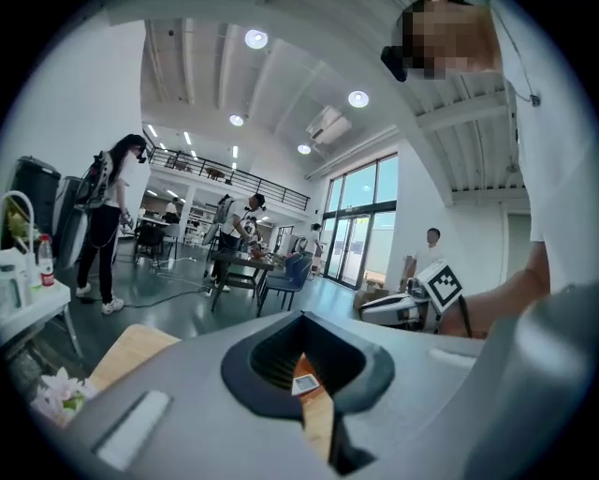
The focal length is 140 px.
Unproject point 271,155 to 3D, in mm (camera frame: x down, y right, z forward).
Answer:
(-4091, -1327, 5956)

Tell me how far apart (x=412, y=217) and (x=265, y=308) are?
343.9cm

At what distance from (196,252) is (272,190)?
13.357 ft

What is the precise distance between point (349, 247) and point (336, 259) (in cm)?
67.4

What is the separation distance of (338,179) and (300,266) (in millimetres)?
5384

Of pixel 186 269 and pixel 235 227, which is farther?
pixel 186 269

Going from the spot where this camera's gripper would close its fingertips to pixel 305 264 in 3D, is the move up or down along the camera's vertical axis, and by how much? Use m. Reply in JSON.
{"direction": "down", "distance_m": 0.211}

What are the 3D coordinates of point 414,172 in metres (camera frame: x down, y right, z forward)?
(-1.724, 2.777, 2.704)

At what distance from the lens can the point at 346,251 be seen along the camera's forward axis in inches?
181.68

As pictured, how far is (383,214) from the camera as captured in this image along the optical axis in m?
3.700

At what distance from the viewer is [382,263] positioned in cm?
345.0

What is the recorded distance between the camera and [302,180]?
6.764 m

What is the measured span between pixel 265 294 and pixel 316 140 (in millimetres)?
5480

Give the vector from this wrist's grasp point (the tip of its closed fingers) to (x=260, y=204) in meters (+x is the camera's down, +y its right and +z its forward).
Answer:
(-0.571, -0.551, 1.760)

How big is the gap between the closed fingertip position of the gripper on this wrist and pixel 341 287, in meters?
4.477

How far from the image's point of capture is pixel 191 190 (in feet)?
14.814

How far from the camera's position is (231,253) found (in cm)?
154.3

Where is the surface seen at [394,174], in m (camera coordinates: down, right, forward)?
(-1.983, 2.753, 3.475)

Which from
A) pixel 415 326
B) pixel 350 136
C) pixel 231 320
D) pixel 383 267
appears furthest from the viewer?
pixel 350 136

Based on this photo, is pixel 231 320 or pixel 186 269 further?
pixel 186 269

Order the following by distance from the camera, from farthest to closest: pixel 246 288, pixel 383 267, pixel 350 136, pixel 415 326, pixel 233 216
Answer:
pixel 350 136 → pixel 383 267 → pixel 233 216 → pixel 246 288 → pixel 415 326

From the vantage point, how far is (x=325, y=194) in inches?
238.35

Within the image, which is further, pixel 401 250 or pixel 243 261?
pixel 401 250

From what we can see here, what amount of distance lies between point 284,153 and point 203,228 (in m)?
4.973

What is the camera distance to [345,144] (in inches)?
186.01

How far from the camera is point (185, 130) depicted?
4.344 m

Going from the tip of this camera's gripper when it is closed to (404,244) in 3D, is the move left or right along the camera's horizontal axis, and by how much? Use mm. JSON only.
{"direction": "right", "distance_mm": 2321}
